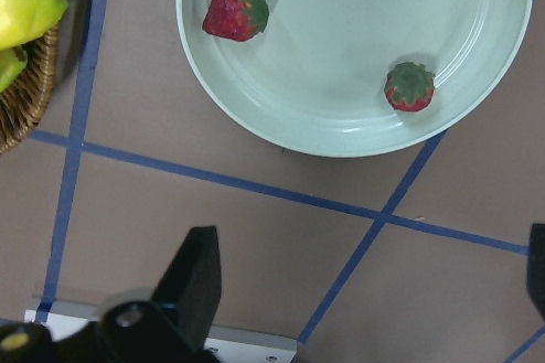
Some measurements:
Input: Looking at this image, would you say the strawberry at (x=236, y=14) sits to the right of the gripper?
Output: no
Input: Is a 9.3 cm forward movement of the gripper going to overshoot the strawberry at (x=236, y=14) with the fingertips?
Output: no
